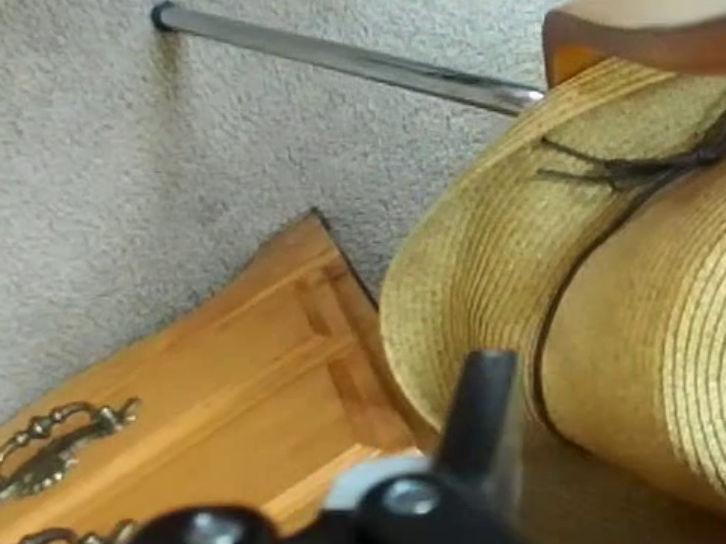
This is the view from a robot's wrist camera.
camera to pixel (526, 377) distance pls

It's 45.5 cm away.

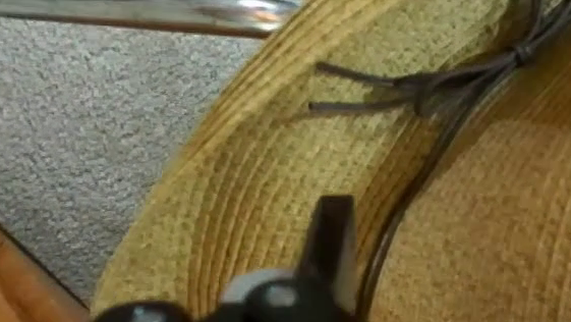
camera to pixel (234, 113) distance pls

It's 20.4 cm away.

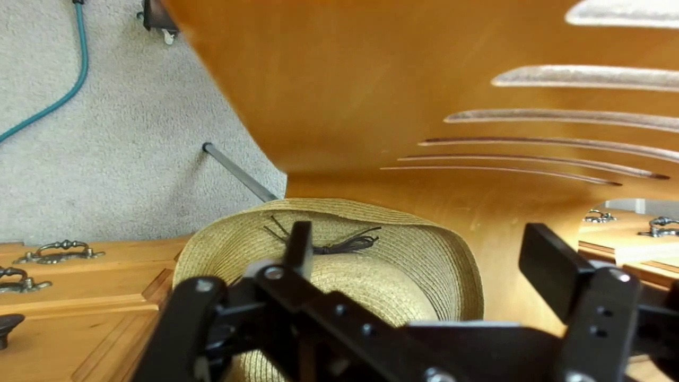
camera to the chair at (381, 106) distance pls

It's 16.5 cm away.

